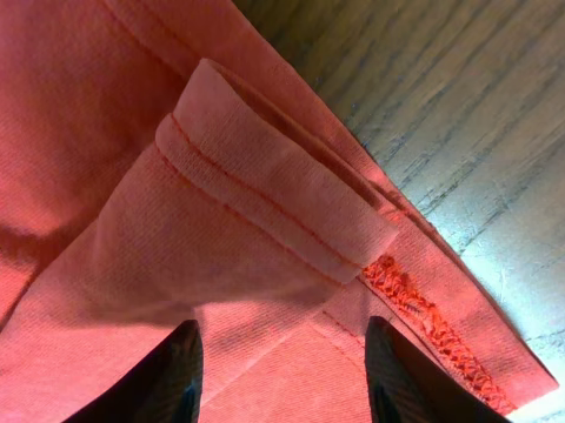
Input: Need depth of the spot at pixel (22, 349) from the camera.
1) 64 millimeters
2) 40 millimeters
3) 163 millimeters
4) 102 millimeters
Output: 4
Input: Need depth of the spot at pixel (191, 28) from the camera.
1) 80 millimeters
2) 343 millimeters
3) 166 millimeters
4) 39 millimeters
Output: 1
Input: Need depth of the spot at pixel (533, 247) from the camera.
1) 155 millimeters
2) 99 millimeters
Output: 2
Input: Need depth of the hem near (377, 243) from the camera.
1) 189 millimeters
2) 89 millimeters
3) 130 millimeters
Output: 2
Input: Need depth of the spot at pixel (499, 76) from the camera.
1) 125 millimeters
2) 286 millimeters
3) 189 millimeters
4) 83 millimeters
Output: 4
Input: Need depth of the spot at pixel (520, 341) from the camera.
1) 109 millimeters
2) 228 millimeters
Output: 1
